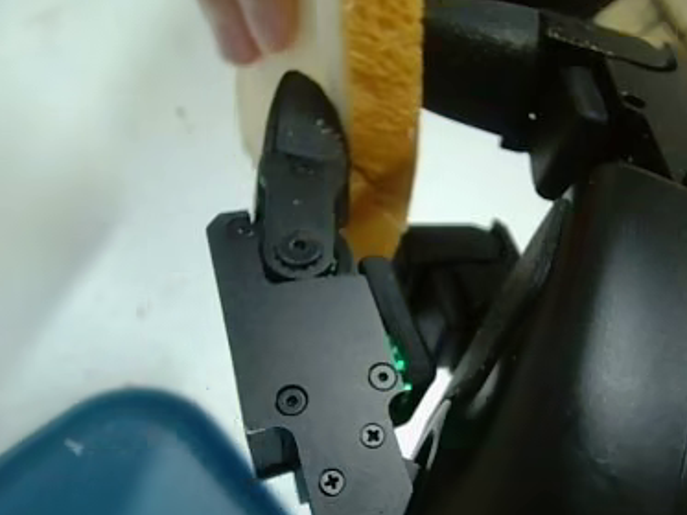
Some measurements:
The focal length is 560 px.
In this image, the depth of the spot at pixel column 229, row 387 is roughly 24.1 cm.
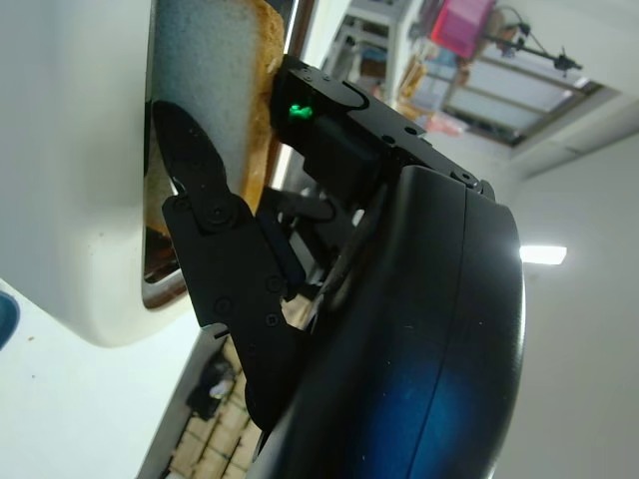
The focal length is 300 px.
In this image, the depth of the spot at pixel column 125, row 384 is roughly 45.3 cm.
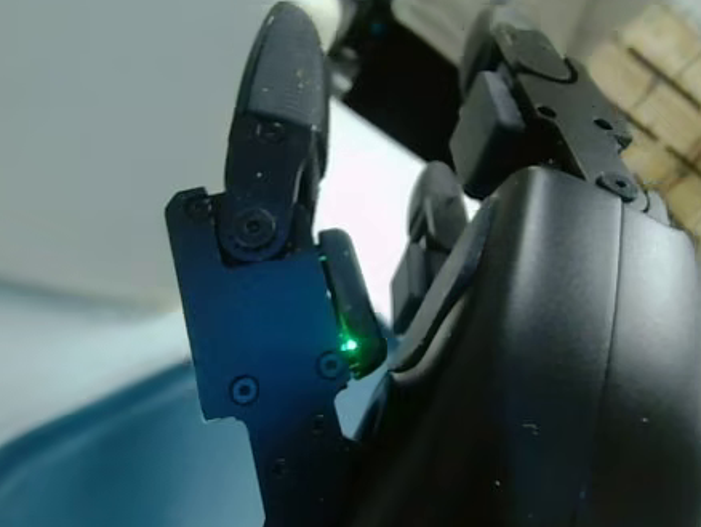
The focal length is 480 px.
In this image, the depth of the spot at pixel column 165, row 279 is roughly 20.6 cm.
